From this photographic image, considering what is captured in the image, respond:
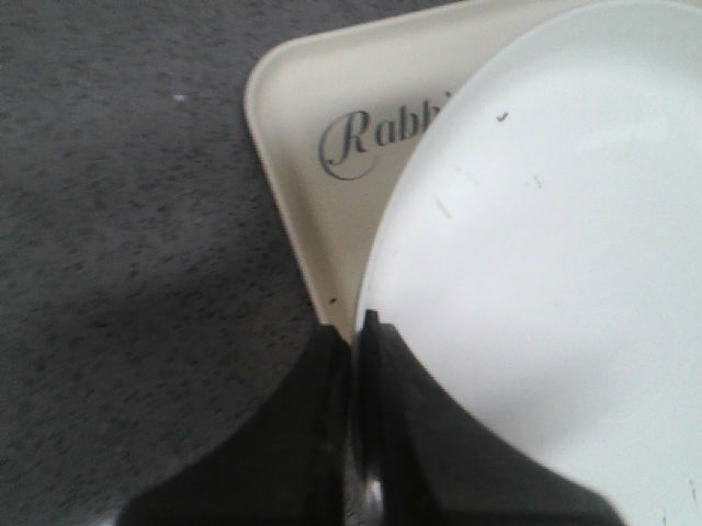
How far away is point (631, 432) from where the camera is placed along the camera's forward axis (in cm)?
17.5

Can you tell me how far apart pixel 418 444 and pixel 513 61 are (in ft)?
0.372

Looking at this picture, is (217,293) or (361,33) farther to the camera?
(361,33)

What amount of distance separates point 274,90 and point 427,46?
85 millimetres

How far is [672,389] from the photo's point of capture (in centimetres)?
18.3

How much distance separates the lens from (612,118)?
171 mm

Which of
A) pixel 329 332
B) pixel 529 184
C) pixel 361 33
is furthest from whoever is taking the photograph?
pixel 361 33

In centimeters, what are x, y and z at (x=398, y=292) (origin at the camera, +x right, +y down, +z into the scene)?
(1.2, 1.4, 14.3)

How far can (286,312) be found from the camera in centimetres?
23.3

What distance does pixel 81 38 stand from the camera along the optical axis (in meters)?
0.236

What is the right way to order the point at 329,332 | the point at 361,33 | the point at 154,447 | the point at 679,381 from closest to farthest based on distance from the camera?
the point at 329,332 → the point at 679,381 → the point at 154,447 → the point at 361,33

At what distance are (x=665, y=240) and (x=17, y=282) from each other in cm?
23.6

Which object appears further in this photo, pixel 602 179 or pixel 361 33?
pixel 361 33

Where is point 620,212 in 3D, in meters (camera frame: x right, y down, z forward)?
(0.087, -0.009, 0.175)

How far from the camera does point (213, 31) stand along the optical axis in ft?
0.827

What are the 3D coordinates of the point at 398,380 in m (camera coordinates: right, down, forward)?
(0.008, 0.024, 0.092)

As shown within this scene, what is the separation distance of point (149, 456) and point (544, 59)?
195 mm

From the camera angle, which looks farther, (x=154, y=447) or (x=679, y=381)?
(x=154, y=447)

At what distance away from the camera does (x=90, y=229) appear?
0.722ft

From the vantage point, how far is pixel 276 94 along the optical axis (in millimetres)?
251

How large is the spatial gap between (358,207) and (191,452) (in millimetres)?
124

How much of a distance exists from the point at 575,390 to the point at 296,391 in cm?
11.4

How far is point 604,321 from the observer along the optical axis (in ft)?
0.568
